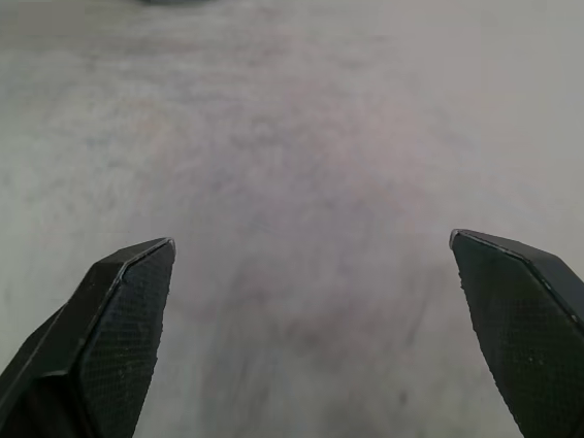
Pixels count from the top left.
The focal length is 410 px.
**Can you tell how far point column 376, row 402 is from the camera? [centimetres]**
11.6 cm

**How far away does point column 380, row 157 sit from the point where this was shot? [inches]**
7.2 in

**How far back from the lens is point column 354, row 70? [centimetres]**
22.7 cm

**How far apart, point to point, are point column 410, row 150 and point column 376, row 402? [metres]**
0.111 m

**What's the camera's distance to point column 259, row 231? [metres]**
0.157 m

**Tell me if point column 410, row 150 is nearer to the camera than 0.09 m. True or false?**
false

